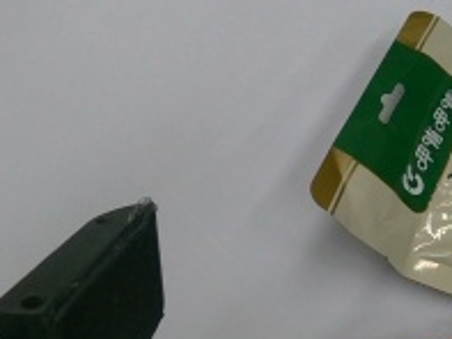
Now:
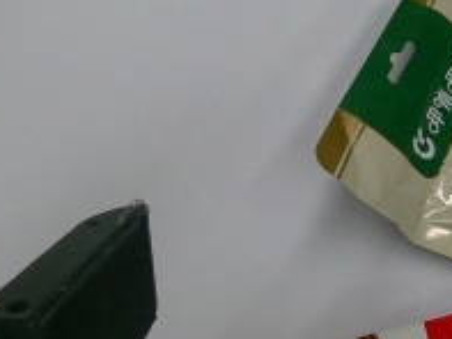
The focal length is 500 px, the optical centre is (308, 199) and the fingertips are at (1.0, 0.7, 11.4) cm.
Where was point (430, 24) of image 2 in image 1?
[419, 66]
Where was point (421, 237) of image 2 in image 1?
[409, 269]
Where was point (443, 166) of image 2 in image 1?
[432, 201]
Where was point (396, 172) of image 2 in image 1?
[387, 208]
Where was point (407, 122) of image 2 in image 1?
[397, 159]
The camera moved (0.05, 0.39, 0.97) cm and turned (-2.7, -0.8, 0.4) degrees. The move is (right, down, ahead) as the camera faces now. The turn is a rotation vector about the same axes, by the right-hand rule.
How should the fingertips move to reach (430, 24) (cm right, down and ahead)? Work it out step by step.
Match in image 1: (419, 66)
Lens distortion: small, but the shift is too small to rely on once the turn is undone
Depth by eye: about 21.5 cm
Right of the camera = (x - centre x) * depth / focal length = (430 - 308) * 21.5 / 500 = 5.2 cm
Down from the camera = (y - centre y) * depth / focal length = (24 - 199) * 21.5 / 500 = -7.5 cm
Offset = (right, down, depth) - fingertips = (5.2, -7.5, 21.5) - (1.0, 0.7, 11.4) = (4.2, -8.2, 10.1) cm
Between the fingers? no
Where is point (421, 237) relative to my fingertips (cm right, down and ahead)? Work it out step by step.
Match in image 1: (409, 269)
Lens distortion: small
Without the rotation = (409, 269) rotated by (2.7, 0.8, -0.4) degrees = (416, 245)
Disparity in y = 245 - 237 = 8 px, too small to triangulate
Depth by eye: about 18.5 cm
Right of the camera = (x - centre x) * depth / focal length = (421 - 308) * 18.5 / 500 = 4.2 cm
Down from the camera = (y - centre y) * depth / focal length = (237 - 199) * 18.5 / 500 = 1.4 cm
Offset = (right, down, depth) - fingertips = (4.2, 1.4, 18.5) - (1.0, 0.7, 11.4) = (3.2, 0.7, 7.1) cm
Between the fingers? no
